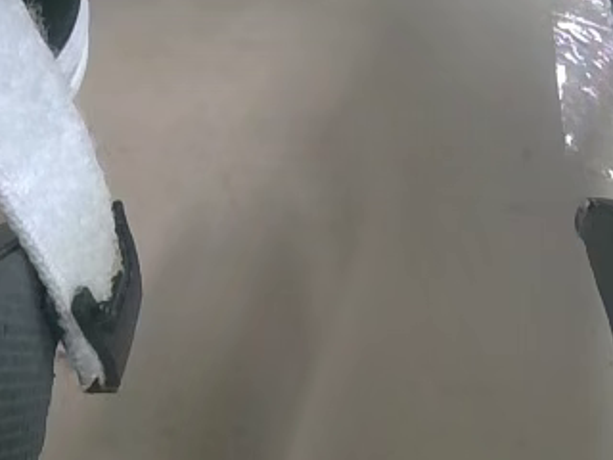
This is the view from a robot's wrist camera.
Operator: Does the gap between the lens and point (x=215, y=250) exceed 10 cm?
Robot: Yes
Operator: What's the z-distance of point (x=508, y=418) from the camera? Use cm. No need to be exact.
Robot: 15 cm
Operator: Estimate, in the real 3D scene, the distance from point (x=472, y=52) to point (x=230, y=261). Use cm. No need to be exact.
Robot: 12 cm
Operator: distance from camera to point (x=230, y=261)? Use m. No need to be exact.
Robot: 0.14 m
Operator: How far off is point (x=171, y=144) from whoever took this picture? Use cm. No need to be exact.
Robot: 16 cm
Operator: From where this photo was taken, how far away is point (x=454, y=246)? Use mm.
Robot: 169 mm
